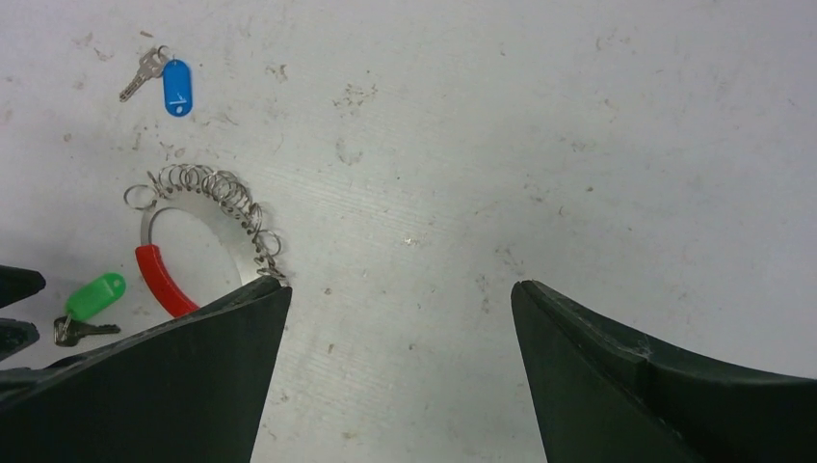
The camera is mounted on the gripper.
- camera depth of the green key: 13 inches
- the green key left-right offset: 9 inches to the left
